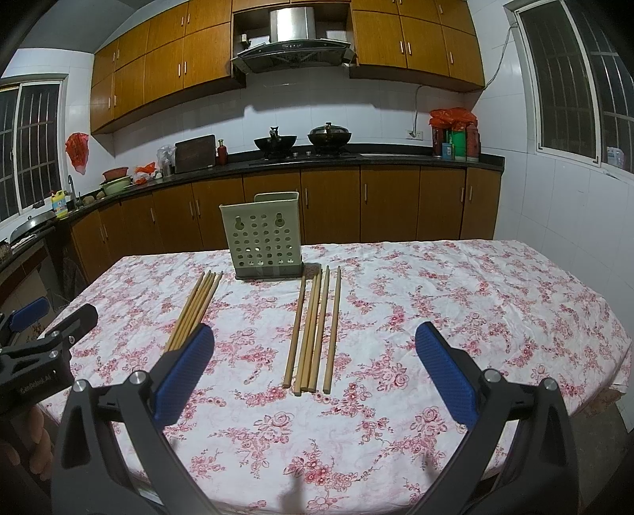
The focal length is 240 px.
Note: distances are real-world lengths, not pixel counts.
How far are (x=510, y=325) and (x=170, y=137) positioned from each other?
2.601m

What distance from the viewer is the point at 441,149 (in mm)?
1730

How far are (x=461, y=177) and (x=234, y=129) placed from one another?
1877 millimetres

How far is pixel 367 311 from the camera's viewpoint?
0.344m

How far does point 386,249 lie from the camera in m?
0.541

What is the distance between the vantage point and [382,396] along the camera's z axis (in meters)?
0.215

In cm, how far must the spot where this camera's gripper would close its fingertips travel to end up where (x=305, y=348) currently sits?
16.8

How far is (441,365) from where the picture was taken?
0.086 metres

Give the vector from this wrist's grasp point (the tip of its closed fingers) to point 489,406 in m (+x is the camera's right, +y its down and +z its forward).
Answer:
(0.053, 0.009, -0.079)

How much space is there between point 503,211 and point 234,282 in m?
1.986

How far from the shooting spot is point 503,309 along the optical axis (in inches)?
11.86

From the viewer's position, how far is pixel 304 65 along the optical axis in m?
1.547

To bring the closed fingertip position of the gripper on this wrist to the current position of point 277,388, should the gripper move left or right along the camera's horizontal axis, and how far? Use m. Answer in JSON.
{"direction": "left", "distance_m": 0.041}

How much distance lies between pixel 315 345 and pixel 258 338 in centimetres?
7.7

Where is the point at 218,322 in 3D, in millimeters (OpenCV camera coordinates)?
(-145, 95, 334)

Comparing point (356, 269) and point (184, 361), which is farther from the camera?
point (356, 269)

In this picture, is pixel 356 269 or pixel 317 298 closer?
pixel 317 298

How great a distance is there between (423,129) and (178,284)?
222.2cm

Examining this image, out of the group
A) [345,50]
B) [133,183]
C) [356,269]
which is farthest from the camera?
[133,183]

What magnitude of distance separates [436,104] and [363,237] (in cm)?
148.3

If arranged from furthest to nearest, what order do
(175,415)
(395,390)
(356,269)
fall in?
(356,269)
(395,390)
(175,415)

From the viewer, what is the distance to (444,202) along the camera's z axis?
153.6 cm

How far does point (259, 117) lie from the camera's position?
1.792 metres

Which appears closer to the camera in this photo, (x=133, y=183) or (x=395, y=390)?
(x=395, y=390)

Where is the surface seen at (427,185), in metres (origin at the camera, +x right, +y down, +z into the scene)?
(0.769, -0.496, 1.491)

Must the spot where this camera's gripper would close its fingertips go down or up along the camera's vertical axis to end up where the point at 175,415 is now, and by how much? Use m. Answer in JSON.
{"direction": "down", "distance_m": 0.021}

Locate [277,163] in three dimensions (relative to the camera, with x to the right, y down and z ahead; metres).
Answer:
(-0.244, -0.604, 1.461)
